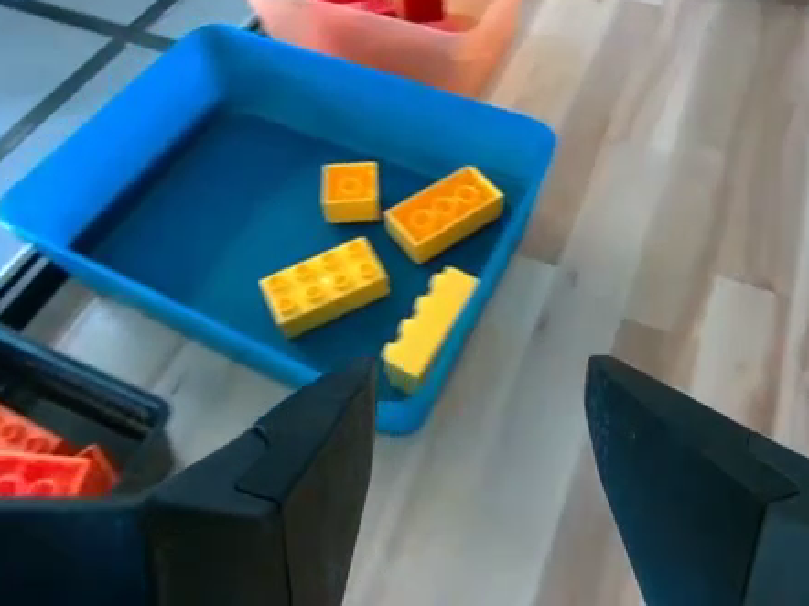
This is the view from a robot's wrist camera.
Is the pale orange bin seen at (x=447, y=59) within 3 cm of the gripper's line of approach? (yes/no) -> no
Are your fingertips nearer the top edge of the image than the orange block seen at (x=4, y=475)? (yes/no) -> yes
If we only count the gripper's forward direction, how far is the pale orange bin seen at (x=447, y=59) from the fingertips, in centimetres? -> about 32.3 cm
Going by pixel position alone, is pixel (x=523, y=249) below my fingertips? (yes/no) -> no
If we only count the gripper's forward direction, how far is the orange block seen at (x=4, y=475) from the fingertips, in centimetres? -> about 11.4 cm
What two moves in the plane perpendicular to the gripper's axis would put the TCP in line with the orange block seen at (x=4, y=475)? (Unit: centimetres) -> left by 19.9 cm and down by 11.1 cm
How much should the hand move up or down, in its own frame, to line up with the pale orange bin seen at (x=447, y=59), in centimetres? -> up by 6.0 cm
